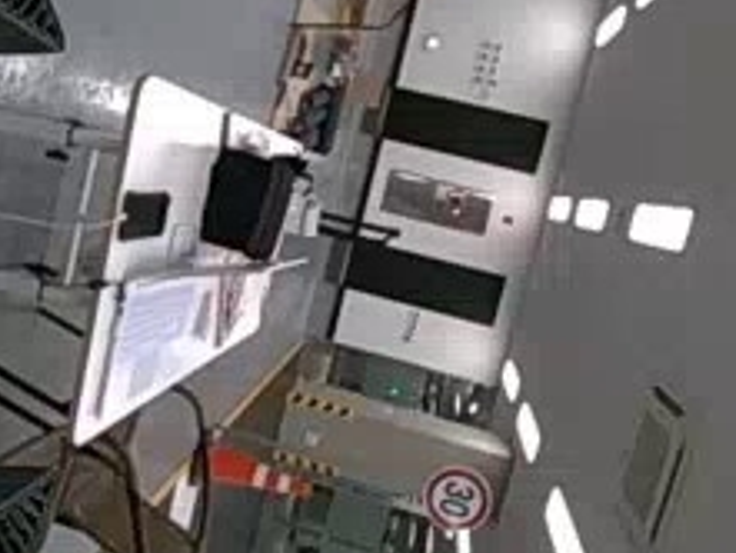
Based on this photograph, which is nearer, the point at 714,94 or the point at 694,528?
the point at 694,528

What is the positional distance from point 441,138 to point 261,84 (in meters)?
5.152

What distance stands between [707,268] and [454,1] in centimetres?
566.3

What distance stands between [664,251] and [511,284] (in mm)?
4274

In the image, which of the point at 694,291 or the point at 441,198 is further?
the point at 441,198

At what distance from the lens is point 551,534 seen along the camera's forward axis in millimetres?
5677

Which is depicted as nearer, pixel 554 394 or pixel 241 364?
pixel 241 364

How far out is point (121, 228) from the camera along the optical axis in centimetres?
108.5

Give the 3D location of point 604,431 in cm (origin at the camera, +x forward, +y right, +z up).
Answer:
(507.2, 161.4, -106.4)

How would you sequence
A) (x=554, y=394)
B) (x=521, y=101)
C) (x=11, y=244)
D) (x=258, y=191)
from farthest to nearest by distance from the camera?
(x=521, y=101) → (x=554, y=394) → (x=11, y=244) → (x=258, y=191)

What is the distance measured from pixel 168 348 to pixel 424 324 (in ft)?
25.773

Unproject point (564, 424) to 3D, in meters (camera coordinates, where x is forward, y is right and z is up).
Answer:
(6.086, 1.611, -1.224)

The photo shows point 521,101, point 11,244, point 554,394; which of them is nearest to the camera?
point 11,244

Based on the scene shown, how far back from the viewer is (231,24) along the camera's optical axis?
3.339 meters

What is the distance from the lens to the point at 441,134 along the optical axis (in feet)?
29.094

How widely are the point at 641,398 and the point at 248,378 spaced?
123.70 inches

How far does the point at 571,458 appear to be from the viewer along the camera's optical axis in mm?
5720

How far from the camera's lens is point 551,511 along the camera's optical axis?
5.832 meters

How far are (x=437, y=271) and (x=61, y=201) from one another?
7.143 meters

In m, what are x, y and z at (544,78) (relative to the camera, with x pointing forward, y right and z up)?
(8.765, 2.112, 2.400)

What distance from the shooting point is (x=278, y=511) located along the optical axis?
886.9cm

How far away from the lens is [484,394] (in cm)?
925.6

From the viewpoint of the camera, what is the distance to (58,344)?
95.65 inches
